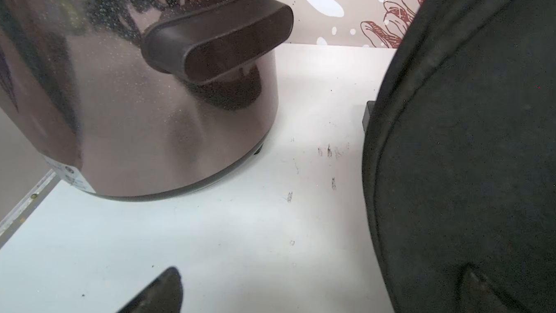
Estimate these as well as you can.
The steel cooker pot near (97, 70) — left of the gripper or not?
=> Yes
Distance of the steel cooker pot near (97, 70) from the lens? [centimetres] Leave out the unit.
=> 13.5
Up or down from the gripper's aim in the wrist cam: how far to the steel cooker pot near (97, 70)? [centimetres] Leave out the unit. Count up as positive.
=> +4.7
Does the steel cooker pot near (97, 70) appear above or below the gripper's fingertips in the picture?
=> Above
